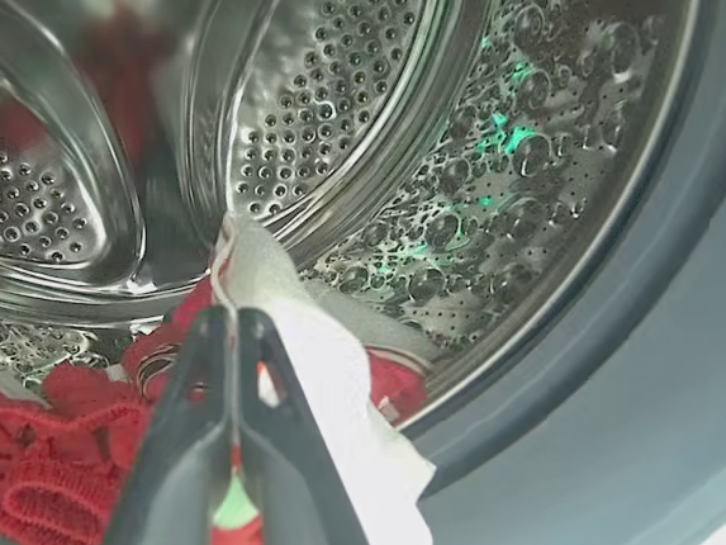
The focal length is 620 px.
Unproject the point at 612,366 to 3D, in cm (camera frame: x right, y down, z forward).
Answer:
(6.6, 2.5, 19.1)

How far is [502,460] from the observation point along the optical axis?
20.2cm

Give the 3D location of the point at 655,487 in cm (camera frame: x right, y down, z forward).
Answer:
(7.0, 5.2, 17.6)

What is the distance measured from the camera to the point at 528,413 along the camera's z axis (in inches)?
8.00

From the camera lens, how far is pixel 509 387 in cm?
20.9

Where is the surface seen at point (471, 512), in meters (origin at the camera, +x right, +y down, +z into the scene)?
(0.030, 0.070, 0.199)

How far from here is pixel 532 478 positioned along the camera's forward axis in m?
0.195

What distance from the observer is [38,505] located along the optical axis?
0.170 metres

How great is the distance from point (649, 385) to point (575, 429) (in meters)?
0.024

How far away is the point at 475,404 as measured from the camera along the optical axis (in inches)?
8.39

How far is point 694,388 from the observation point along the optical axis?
0.172 meters

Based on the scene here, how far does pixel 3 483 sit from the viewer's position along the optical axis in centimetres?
17.0

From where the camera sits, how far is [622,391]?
18.7 centimetres
